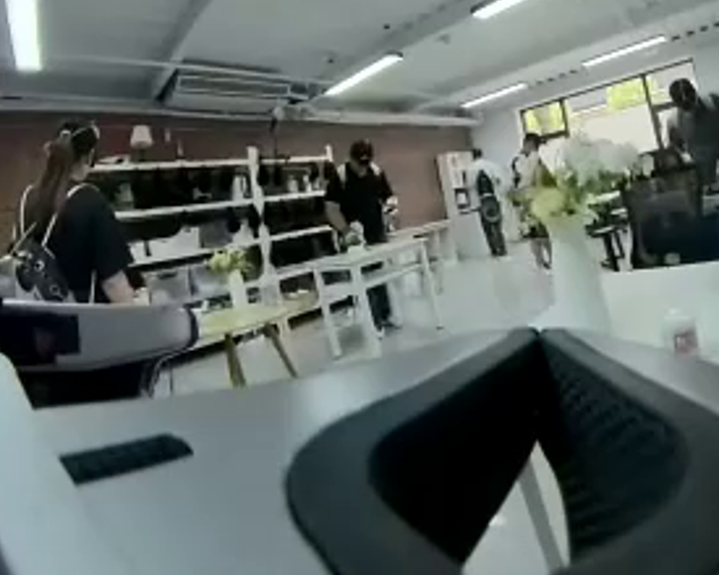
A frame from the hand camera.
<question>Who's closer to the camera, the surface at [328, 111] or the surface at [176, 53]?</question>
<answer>The surface at [176, 53].</answer>
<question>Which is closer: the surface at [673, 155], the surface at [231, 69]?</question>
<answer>The surface at [673, 155].</answer>
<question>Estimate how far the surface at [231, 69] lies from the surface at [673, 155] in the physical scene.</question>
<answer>About 4.20 m.</answer>
